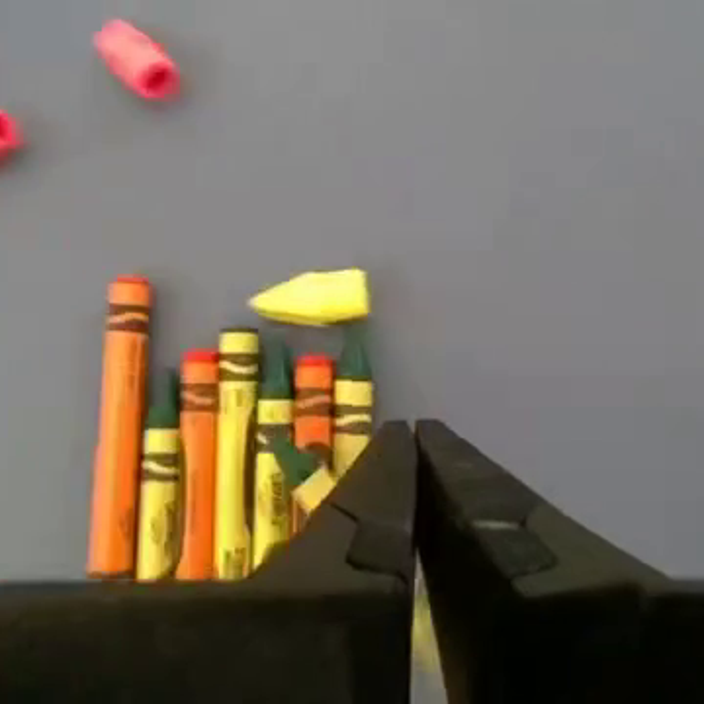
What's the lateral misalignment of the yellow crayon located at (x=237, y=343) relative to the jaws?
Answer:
3.7 centimetres left
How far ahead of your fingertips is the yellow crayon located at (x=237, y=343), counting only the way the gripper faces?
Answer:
4.2 centimetres
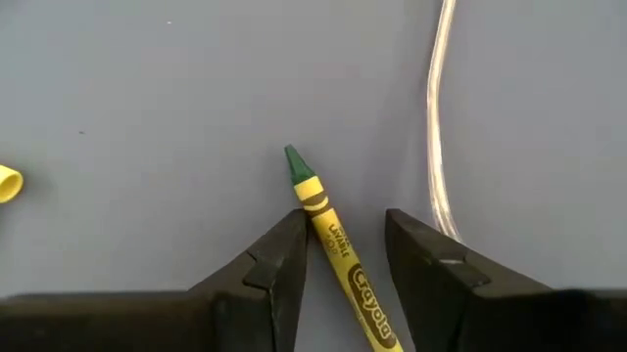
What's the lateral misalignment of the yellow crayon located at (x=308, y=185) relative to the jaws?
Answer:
1.2 centimetres left
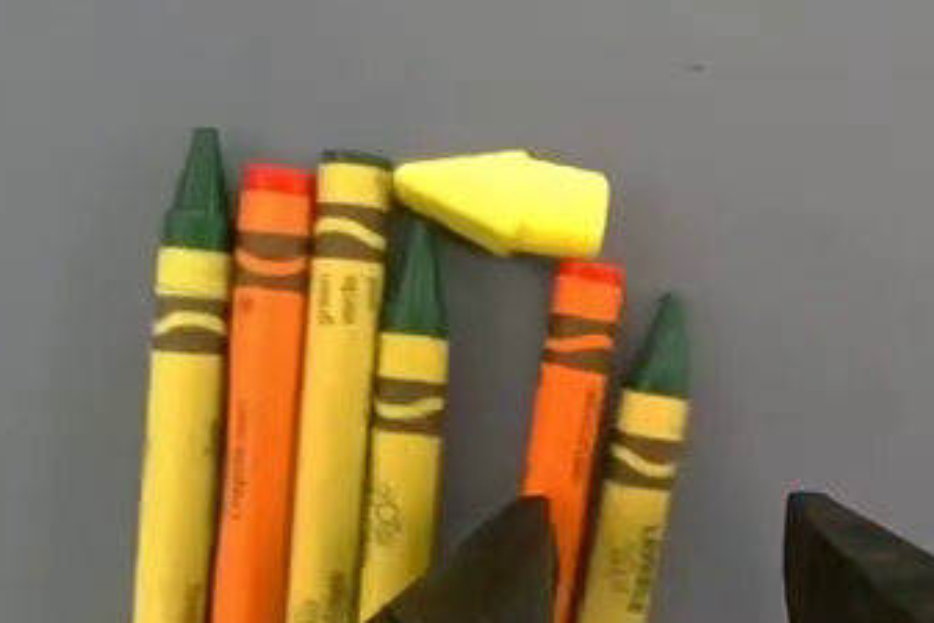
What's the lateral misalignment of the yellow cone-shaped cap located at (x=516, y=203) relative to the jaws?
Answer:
1.8 centimetres left
